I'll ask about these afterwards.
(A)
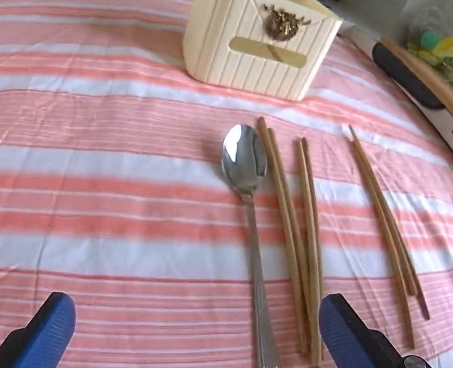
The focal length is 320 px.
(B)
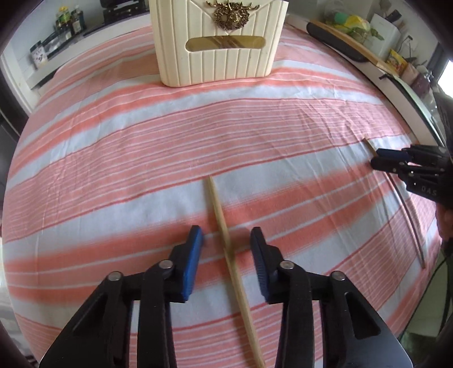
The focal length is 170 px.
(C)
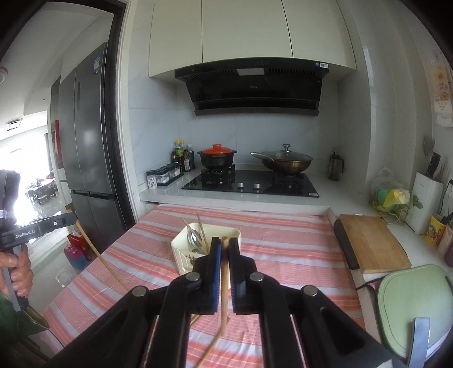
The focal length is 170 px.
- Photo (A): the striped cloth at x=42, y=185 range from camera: 7.9in
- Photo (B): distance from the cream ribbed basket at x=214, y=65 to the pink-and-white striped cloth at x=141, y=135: 4.8in
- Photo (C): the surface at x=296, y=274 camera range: 17.3in
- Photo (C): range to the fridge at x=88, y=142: 34.6in
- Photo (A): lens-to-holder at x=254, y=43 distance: 13.3in
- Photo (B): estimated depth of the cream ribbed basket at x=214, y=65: 7.0in
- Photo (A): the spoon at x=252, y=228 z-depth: 9.4in
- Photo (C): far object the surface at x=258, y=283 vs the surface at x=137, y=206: the surface at x=137, y=206
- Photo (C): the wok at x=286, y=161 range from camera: 33.7in
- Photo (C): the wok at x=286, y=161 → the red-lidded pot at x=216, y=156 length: 15.8in
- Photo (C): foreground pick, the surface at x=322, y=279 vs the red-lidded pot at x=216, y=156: the surface at x=322, y=279
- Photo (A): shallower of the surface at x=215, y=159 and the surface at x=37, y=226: the surface at x=37, y=226
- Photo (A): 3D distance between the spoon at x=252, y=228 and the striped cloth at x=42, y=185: 6.2in
